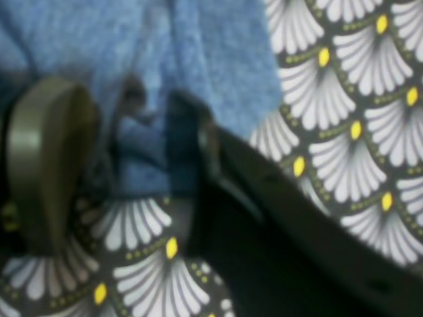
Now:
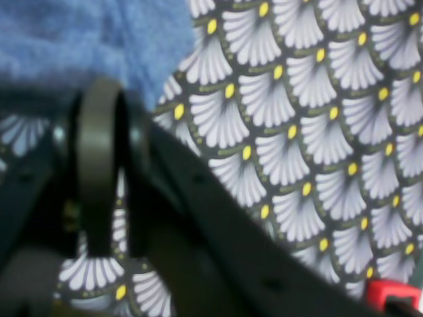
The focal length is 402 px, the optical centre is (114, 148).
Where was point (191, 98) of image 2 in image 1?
out of view
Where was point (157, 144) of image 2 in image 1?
on the gripper
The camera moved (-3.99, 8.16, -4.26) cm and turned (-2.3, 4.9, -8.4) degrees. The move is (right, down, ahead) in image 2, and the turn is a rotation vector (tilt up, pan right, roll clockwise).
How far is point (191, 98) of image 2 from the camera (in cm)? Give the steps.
Match in image 1: out of view, so can't triangulate
Estimated depth ≈ 17.3 cm
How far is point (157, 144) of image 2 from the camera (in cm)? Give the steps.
Match in image 1: it moves with the camera, so can't triangulate
Estimated depth ≈ 9.6 cm
